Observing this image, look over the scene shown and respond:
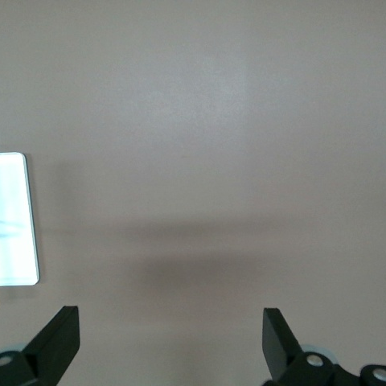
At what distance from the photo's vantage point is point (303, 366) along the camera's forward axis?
0.101 m

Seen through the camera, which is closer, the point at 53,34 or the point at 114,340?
the point at 53,34

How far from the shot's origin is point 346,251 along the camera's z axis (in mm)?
553

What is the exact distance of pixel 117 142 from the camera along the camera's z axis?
0.532m

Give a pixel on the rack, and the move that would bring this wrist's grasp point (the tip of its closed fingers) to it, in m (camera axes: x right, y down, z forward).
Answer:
[2,222], offset (-0.328, -0.012, 0.384)

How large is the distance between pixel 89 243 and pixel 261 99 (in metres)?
0.391

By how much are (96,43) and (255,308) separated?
53.7 cm

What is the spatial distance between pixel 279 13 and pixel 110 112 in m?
0.318

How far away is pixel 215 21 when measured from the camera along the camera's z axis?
50.3 cm

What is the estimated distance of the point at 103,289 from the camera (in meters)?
0.569

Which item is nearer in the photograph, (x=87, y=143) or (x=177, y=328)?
(x=87, y=143)

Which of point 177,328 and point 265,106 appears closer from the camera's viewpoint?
point 265,106

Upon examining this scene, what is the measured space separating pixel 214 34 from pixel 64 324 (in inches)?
19.53

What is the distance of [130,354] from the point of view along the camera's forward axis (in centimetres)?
58.7

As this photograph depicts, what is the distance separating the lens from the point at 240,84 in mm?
516

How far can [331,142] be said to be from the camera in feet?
1.731

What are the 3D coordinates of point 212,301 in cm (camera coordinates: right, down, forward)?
(3.6, 19.9, 56.9)

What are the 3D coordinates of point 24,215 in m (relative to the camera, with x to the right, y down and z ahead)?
(-0.297, 0.039, 0.545)
